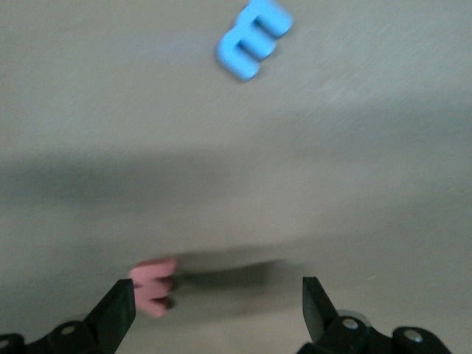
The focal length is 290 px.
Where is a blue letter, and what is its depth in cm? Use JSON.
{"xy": [254, 39], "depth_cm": 14.5}
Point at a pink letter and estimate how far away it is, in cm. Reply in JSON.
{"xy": [153, 285], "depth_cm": 17.0}
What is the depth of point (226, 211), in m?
0.169
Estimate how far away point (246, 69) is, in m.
0.147
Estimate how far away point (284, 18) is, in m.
0.143
